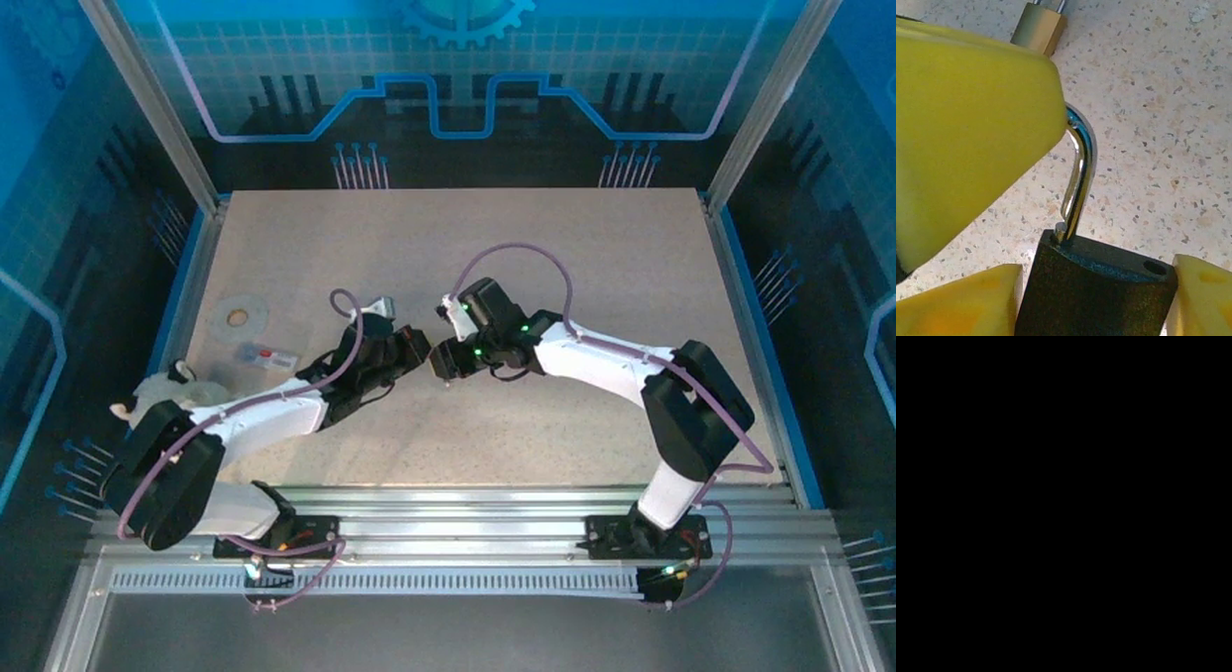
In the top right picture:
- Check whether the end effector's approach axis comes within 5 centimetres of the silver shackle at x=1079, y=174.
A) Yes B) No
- A
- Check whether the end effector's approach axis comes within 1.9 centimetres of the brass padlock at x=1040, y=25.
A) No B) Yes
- A
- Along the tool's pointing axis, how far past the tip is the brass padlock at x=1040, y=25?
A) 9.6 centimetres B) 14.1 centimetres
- B
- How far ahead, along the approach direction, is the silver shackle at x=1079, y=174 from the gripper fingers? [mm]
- 7 millimetres
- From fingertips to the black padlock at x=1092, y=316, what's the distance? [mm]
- 10 millimetres
